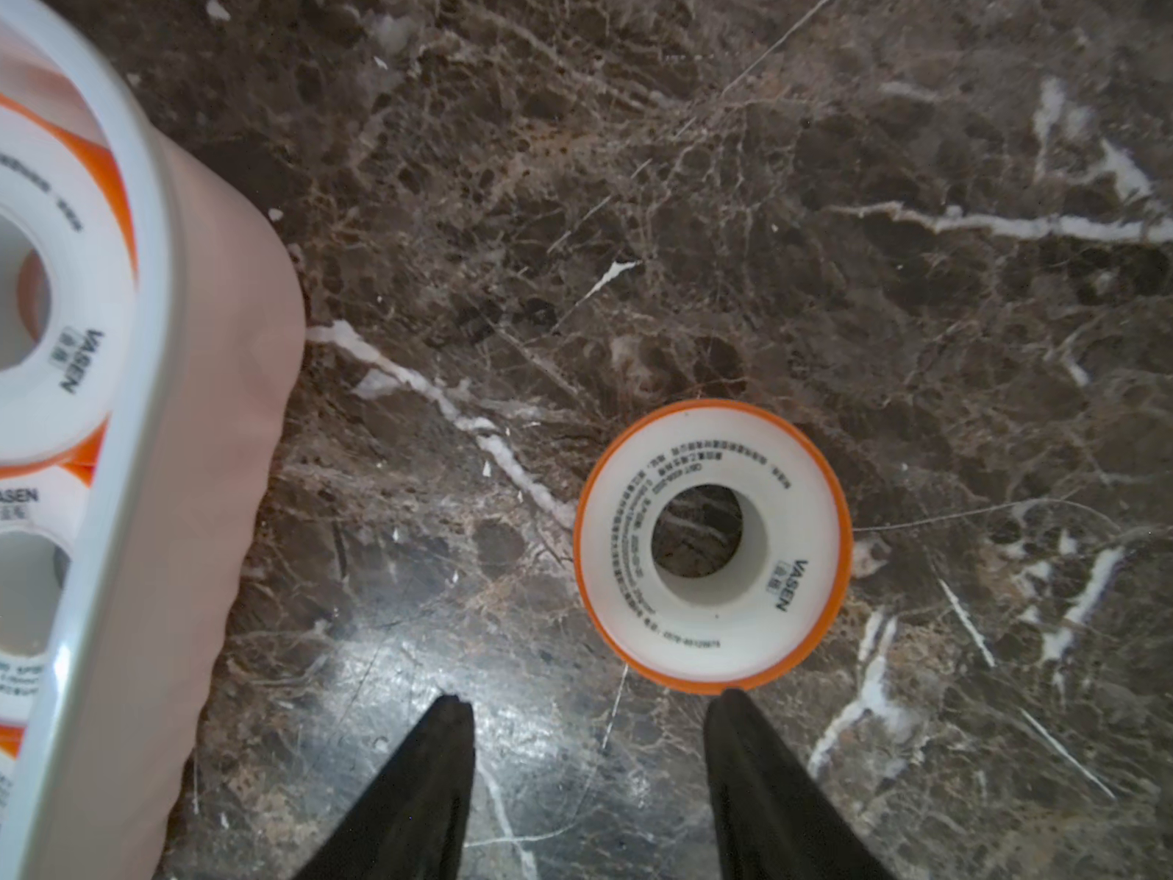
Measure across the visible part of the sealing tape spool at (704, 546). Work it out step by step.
Actual size ≈ 7.2 cm
Opposite edges: (574, 546), (851, 546)
Size in the image = 851 - 574 = 277 px
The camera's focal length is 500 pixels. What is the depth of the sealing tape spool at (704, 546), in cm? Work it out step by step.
Depth = focal length * actual size / size in the image = 500 * 7.2 / 277 = 13.0 cm
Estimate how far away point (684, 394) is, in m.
0.151
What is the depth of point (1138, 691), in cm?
15.5
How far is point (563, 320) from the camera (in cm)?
15.0
